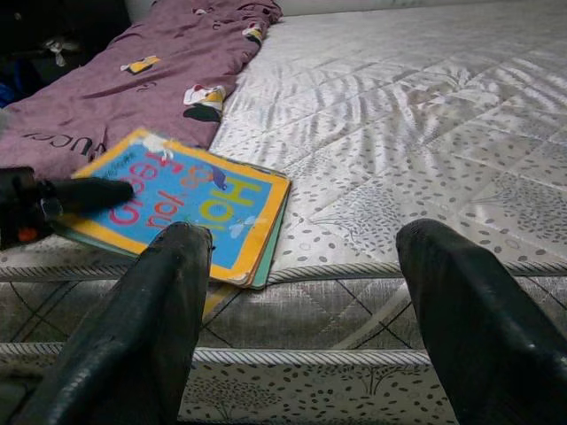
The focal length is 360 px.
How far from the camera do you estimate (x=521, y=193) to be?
13.61 inches

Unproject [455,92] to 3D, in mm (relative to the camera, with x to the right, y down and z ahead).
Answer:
(277, -187, 579)

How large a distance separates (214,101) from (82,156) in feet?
0.822

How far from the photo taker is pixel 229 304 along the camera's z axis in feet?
0.949

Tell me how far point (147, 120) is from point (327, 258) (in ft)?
1.177

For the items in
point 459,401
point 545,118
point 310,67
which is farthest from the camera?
point 310,67

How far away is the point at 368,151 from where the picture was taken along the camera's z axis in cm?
43.9

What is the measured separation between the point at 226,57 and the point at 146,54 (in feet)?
0.797

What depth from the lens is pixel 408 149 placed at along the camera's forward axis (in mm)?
437

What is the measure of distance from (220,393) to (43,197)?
22.8 centimetres

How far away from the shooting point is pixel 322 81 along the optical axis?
678 mm

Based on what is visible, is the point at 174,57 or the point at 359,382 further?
the point at 174,57

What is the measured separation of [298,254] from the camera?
307 mm

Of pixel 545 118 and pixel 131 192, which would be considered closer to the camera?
pixel 131 192

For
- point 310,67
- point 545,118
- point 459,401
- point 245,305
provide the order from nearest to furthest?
point 459,401
point 245,305
point 545,118
point 310,67

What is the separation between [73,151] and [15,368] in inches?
8.55

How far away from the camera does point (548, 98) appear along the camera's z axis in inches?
20.69

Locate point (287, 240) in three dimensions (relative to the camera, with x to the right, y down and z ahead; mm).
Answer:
(3, 29, 322)

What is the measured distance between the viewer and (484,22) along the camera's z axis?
992 millimetres

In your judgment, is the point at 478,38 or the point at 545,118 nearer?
the point at 545,118

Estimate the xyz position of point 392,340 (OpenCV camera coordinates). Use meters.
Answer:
(0.086, 0.104, 0.282)

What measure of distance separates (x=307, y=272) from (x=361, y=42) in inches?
31.28

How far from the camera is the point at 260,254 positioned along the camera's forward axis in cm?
30.5
